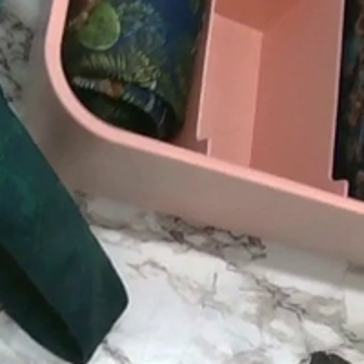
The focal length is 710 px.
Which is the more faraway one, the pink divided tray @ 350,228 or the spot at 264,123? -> The spot at 264,123
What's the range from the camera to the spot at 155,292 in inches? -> 12.5 inches
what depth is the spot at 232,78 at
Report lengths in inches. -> 14.3 inches
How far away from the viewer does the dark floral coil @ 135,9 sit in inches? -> 10.0 inches
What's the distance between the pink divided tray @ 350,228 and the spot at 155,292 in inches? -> 3.5 inches
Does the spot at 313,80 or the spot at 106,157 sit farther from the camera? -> The spot at 313,80
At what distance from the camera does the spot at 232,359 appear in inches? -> 12.8 inches
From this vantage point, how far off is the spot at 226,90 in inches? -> 14.2 inches
